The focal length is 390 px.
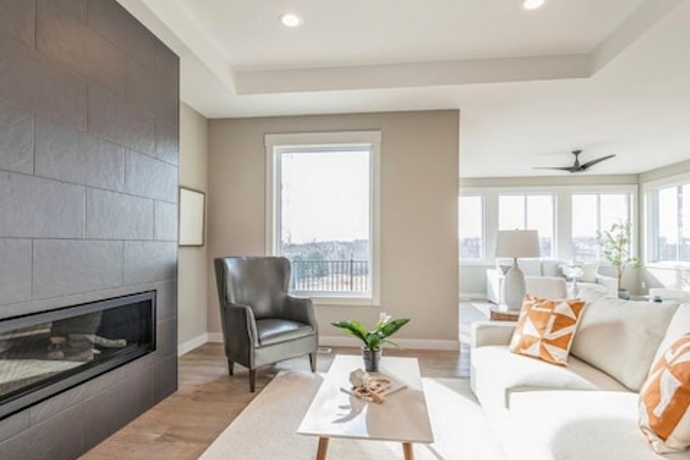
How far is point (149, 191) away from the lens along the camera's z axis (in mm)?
2690

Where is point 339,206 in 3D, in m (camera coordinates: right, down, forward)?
(-0.06, -0.25, 4.47)

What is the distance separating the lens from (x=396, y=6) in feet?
9.08

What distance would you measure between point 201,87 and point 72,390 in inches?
105

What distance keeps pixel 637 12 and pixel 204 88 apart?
342 cm

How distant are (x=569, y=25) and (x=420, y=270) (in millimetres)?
2446

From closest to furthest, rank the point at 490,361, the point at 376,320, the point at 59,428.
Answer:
the point at 59,428
the point at 490,361
the point at 376,320

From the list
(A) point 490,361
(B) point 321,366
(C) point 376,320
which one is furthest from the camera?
(C) point 376,320

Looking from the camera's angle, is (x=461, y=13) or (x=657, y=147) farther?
(x=657, y=147)

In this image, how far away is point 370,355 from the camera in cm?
212

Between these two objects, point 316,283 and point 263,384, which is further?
point 316,283

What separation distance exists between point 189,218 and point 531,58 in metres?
3.52

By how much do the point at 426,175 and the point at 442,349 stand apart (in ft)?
6.04

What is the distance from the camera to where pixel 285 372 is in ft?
10.8

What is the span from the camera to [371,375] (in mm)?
2037

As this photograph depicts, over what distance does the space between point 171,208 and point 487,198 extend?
7.09 m

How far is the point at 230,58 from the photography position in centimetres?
358

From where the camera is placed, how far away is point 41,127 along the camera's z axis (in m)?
1.86

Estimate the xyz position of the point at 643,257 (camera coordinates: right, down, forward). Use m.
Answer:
(6.06, 0.57, 8.00)

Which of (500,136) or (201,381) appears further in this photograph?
(500,136)

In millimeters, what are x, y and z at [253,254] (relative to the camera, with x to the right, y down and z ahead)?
(-1030, 283, 4431)

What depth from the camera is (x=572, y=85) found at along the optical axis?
3560mm

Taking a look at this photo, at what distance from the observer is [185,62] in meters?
3.18
